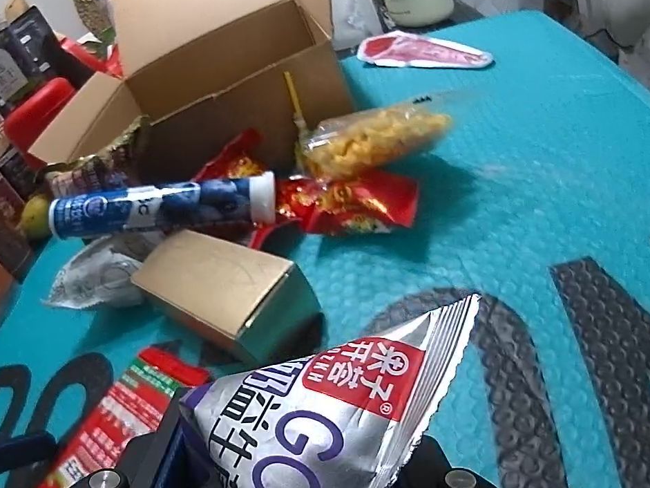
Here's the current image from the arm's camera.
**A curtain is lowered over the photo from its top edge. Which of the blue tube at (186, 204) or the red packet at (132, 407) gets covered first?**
the blue tube

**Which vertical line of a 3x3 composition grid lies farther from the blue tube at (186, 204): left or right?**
right

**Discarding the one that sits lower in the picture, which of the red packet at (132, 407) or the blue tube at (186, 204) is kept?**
the blue tube

